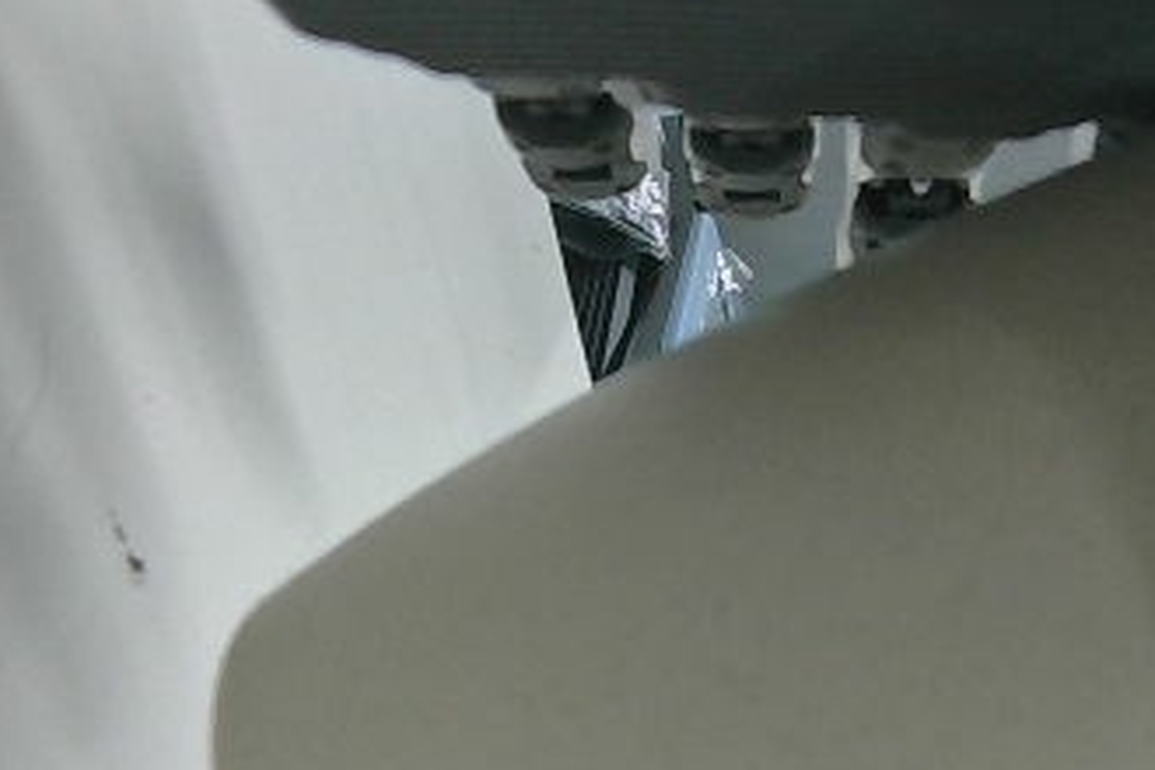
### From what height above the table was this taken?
128 millimetres

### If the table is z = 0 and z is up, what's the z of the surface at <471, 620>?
88 millimetres

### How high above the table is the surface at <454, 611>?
87 millimetres

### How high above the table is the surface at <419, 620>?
83 millimetres

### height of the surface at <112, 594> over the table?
0 millimetres

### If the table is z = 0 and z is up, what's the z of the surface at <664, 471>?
106 millimetres

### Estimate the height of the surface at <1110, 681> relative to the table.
135 millimetres

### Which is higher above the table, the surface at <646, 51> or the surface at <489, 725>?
The surface at <646, 51>

